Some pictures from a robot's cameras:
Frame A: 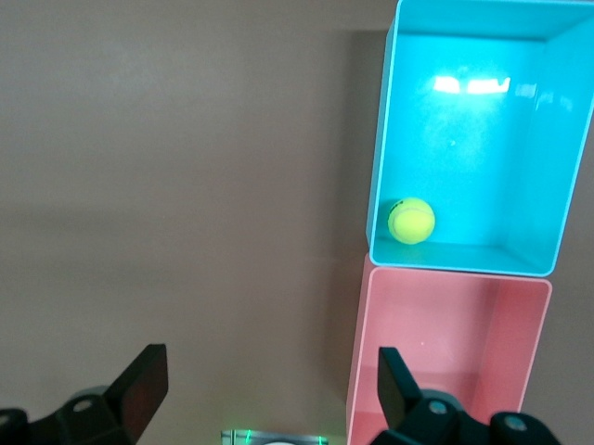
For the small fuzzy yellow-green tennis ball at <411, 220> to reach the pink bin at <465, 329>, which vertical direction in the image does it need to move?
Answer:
Down
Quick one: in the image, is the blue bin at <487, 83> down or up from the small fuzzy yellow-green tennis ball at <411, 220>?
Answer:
Up
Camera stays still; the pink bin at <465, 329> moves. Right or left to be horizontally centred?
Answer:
Left
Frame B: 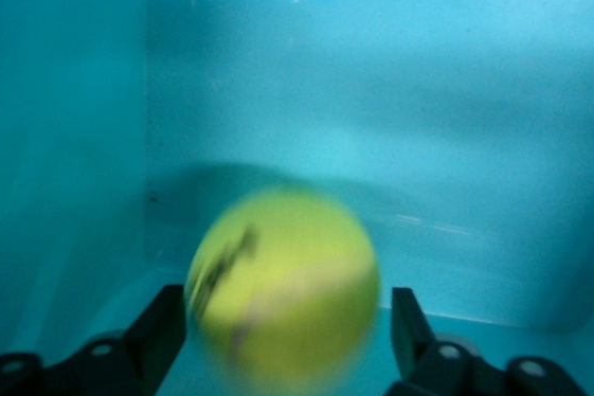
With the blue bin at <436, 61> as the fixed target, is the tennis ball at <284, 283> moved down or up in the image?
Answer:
Up
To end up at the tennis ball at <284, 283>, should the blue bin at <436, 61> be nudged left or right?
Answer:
Left
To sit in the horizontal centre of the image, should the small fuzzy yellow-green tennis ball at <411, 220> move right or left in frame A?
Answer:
Left
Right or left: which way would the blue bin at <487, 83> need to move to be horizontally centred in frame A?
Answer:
Left
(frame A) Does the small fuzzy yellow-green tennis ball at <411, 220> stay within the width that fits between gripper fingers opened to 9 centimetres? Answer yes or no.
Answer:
Yes
